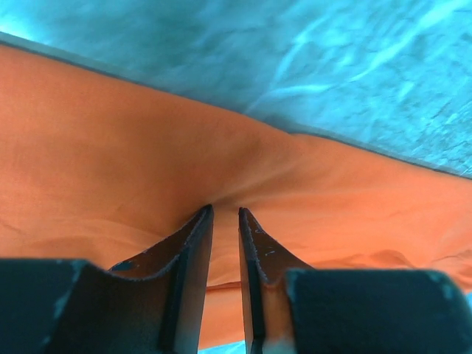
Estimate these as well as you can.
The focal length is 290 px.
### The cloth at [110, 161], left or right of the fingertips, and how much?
Left 0.043 meters.

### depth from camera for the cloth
About 0.114 meters.

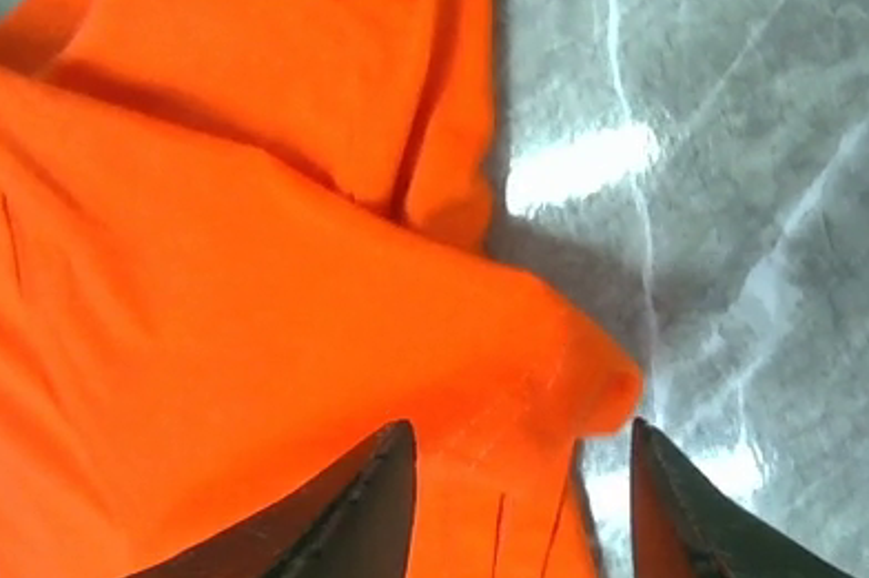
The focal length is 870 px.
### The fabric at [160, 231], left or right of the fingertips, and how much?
Left 0.096 meters.

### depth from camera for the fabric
About 0.225 meters.

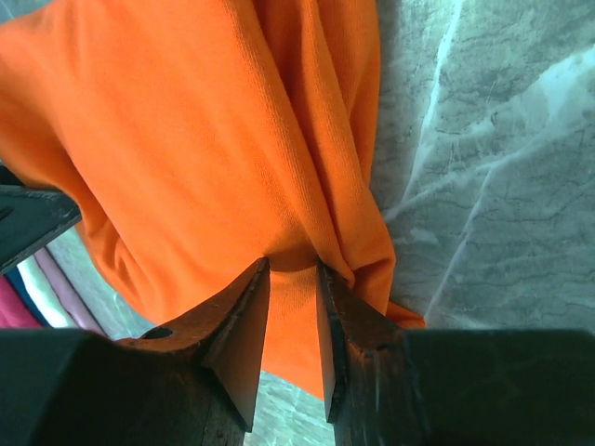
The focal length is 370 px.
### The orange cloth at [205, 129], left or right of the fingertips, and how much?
Left 0.030 meters.

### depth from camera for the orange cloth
About 0.128 meters.

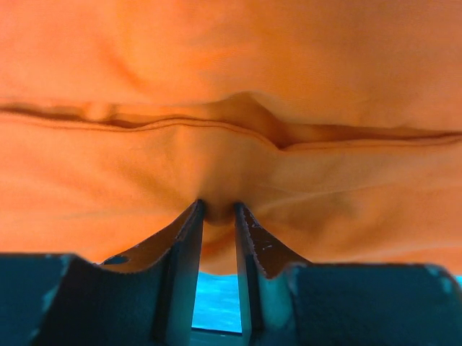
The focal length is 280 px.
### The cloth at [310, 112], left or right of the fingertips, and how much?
Right 0.039 meters.

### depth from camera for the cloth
About 0.118 meters.

